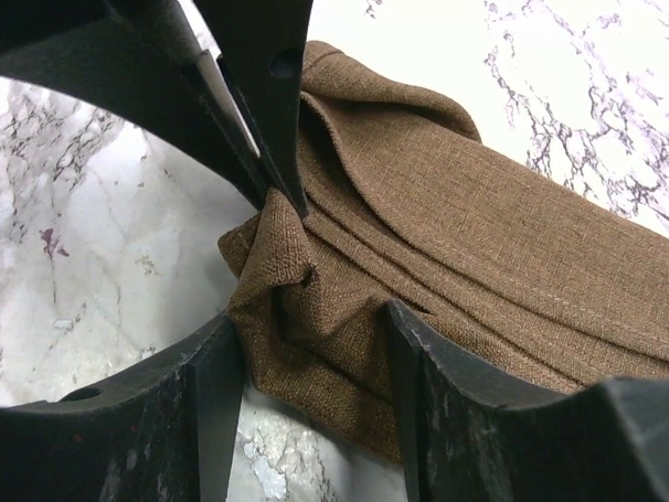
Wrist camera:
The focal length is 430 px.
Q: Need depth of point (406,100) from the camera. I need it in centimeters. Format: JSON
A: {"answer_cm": 19}
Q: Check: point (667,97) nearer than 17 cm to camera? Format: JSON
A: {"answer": false}
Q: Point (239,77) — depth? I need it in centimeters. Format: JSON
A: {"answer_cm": 9}
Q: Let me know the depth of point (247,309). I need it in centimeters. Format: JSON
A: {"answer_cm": 12}
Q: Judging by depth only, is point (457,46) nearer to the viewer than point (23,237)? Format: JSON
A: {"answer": false}
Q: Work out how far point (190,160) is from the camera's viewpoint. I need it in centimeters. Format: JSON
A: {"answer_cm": 19}
